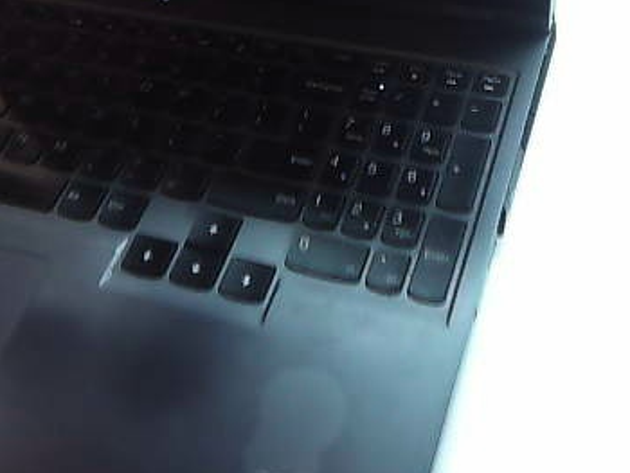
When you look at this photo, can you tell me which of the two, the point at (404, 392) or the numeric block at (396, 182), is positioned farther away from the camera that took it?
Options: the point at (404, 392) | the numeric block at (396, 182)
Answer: the numeric block at (396, 182)
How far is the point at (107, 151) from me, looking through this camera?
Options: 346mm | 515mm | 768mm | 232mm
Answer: 346mm
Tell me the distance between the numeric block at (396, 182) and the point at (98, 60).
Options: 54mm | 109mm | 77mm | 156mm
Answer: 156mm
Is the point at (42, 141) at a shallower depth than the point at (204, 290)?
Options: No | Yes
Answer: No
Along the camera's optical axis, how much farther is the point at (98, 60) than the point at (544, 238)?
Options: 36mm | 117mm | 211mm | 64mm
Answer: 64mm
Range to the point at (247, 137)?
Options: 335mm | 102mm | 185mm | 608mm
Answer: 335mm
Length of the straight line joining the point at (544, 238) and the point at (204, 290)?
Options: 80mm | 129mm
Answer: 129mm
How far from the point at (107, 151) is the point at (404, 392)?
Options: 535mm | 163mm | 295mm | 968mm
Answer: 163mm
